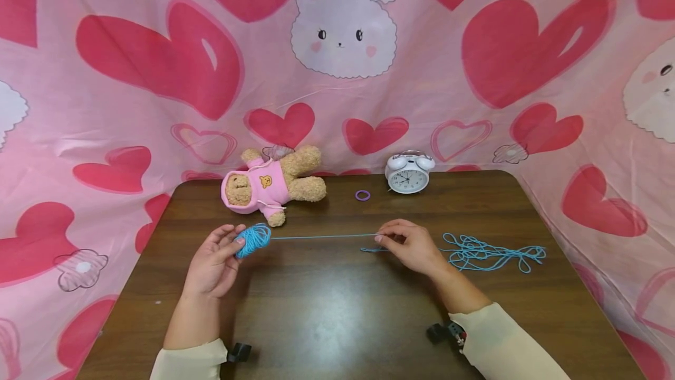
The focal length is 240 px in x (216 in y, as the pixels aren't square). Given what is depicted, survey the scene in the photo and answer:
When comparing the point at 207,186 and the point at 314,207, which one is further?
the point at 207,186

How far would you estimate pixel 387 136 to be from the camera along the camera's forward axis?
1.902 feet

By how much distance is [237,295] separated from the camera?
1.715 ft

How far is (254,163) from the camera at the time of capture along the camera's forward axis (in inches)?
25.13

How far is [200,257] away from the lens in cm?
43.1

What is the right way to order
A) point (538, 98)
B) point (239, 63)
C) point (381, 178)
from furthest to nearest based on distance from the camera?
point (381, 178), point (538, 98), point (239, 63)

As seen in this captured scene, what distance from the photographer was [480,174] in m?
0.730

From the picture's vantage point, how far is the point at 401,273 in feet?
1.772

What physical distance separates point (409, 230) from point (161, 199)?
2.165ft

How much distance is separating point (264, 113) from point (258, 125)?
0.044 meters

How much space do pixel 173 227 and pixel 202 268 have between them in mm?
303

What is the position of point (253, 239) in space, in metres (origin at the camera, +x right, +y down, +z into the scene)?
(-0.160, 0.105, 0.460)

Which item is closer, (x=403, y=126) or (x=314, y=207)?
(x=403, y=126)

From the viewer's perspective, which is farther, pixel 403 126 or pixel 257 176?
pixel 257 176

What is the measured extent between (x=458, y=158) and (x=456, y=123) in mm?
146

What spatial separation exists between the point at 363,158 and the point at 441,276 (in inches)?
14.13

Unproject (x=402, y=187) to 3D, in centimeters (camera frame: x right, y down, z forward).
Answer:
(17.4, -0.3, 65.9)

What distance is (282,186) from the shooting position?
24.48 inches

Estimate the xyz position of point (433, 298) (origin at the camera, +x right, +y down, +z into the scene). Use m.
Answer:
(0.195, 0.251, 0.502)

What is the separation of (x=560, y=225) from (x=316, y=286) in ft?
1.915

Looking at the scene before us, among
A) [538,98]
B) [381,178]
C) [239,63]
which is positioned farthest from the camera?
[381,178]

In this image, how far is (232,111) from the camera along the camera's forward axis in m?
0.509

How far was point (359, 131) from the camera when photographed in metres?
0.565
